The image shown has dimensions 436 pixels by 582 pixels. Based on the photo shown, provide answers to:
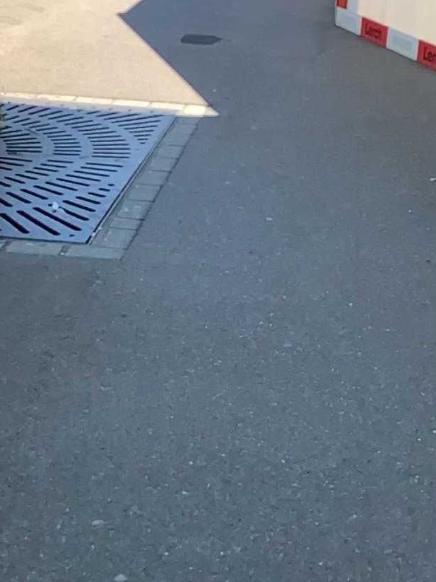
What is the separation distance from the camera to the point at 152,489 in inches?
102

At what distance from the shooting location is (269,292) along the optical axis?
3653 mm

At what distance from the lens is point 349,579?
7.58ft

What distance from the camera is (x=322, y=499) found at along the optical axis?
257 cm

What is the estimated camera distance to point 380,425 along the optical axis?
2.88 metres

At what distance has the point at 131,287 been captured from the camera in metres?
3.66

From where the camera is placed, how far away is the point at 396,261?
393cm

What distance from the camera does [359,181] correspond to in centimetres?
474

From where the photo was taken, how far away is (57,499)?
2.54 m
